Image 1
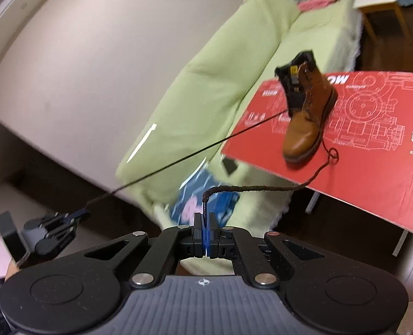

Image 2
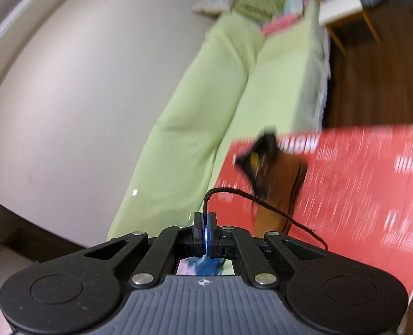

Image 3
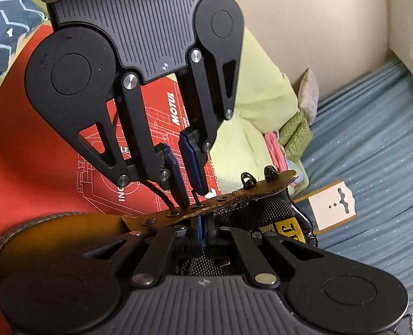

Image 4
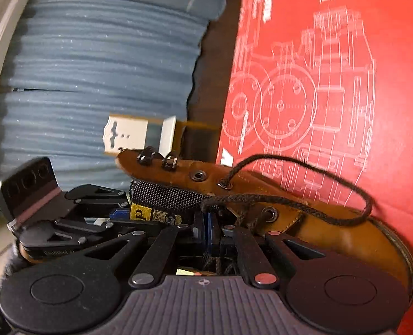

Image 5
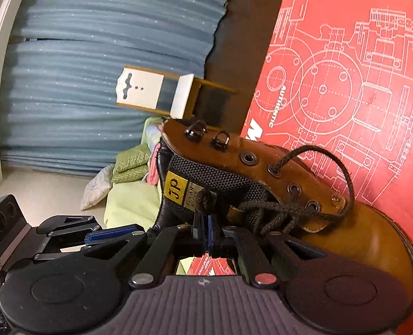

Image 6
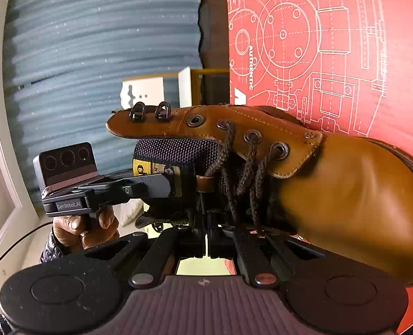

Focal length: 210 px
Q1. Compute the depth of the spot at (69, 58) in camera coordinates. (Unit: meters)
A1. 1.7 m

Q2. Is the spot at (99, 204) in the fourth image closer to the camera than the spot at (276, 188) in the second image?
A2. yes

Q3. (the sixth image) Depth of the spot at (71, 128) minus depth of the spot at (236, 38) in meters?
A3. 1.7 m

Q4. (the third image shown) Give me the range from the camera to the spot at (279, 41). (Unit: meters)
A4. 1.4 m

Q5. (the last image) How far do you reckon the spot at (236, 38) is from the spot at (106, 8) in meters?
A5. 2.3 m

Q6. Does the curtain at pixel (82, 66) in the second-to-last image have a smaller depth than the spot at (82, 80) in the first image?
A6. no

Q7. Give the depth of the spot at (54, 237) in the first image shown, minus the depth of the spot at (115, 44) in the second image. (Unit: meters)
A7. -1.1 m

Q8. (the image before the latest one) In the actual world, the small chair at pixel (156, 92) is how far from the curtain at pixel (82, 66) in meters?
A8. 1.0 m

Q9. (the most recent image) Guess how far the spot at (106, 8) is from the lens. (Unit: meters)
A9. 1.6 m

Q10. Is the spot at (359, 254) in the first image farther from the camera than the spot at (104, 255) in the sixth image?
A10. yes

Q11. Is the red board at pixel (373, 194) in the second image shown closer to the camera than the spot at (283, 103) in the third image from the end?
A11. no

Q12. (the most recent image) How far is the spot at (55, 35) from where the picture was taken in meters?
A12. 1.5 m

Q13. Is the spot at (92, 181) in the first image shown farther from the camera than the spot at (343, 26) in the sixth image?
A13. yes

